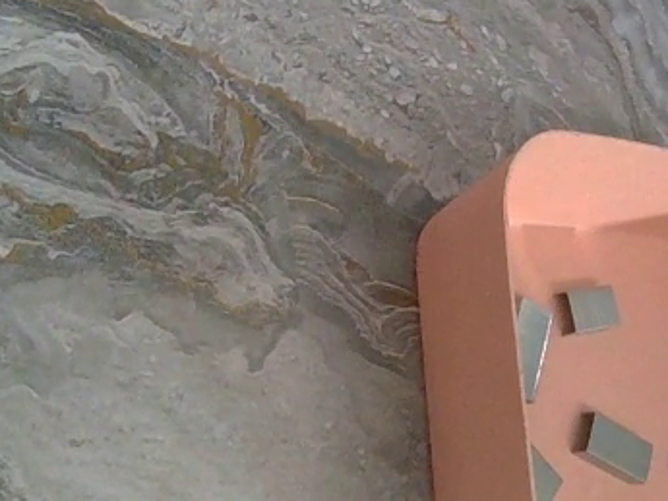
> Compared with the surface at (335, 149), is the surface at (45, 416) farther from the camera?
Nope
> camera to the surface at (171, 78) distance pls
Relative to the camera, the surface at (171, 78) sits at a depth of 7 inches.
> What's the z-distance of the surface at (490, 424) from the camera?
From the look of it, the surface at (490, 424) is 6 inches from the camera.
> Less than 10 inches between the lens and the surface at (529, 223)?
Yep
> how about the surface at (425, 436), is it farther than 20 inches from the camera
Nope
